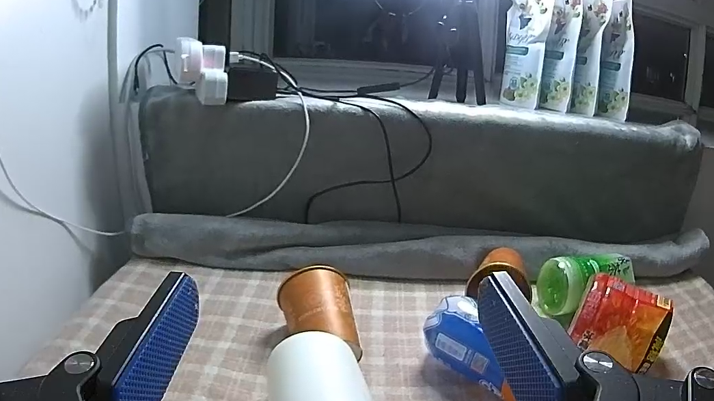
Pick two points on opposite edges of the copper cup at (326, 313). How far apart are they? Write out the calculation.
Actual size ≈ 5.9 cm
Opposite edges: (286, 322), (352, 309)
Size in pixels = sqrt((352 - 286)^2 + (322 - 309)^2) = 67 px
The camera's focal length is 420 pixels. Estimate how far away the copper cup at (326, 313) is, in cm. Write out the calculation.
Distance = focal length * actual size / size in pixels = 420 * 5.9 / 67 = 37.0 cm
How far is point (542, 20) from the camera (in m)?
0.611
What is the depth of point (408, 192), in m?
0.524
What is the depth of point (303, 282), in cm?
37.2
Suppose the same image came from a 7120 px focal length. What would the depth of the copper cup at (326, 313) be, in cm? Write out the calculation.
Distance = focal length * actual size / size in pixels = 7120 * 5.9 / 67 = 627.0 cm
